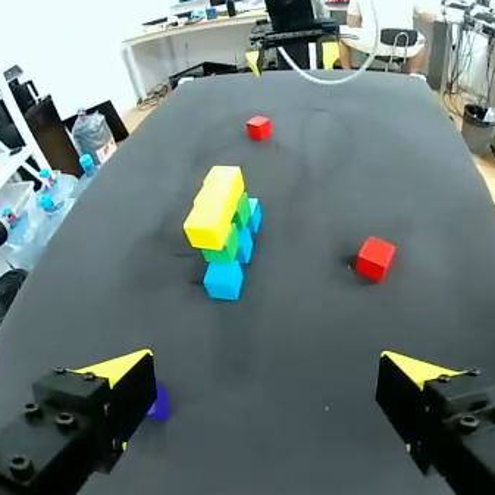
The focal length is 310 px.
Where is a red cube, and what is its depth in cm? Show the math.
Position in the image: (376, 254)
Endpoints: (365, 277), (383, 241)
Size in pixels = sqrt((383 - 365)^2 + (277 - 241)^2) = 40 px
Physical size ≈ 4.1 cm
Depth = focal length * physical size / size in pixels = 310 * 4.1 / 40 = 31.8 cm
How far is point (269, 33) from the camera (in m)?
0.392
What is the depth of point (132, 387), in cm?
8.7
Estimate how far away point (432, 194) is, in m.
0.384
